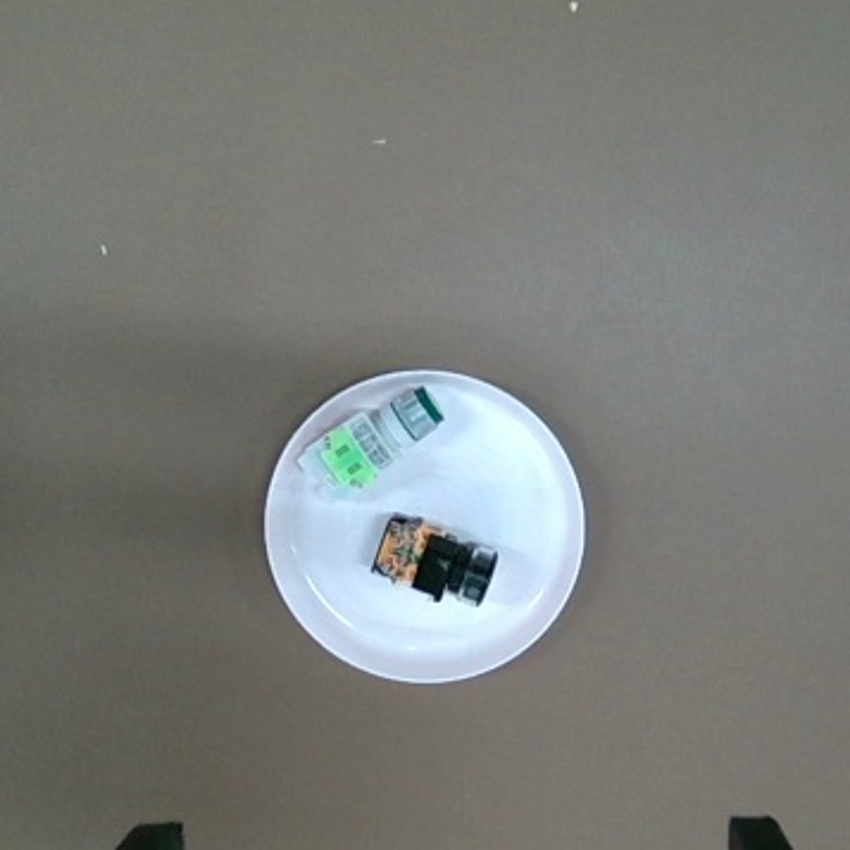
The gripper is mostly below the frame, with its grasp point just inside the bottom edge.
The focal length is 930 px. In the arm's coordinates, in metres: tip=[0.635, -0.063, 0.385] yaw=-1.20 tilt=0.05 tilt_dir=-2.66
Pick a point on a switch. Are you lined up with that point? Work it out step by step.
Switch: pixel (432, 565)
Spot straight below the gripper: (489, 496)
Offset right in the image ~ -0.033 m
Offset up in the image ~ -0.035 m
Image right, in the arm's axes = (cos(yaw), sin(yaw)) = (cos(-1.20), sin(-1.20)) = (0.362, -0.932)
Image up, in the arm's axes = (-sin(yaw), cos(yaw)) = (0.932, 0.362)
Move = offset right * image right + offset up * image up = -0.033 * (0.362, -0.932) + (-0.035) * (0.932, 0.362) = (-0.045, 0.018) m
Goal = tip + move = (0.635, -0.063) + (-0.045, 0.018) = (0.590, -0.045) m
Length of the move = sqrt((-0.045)**2 + 0.018**2) = 0.048 m
Lined up (within 0.02 m)? 0.048 >= 0.02, so no
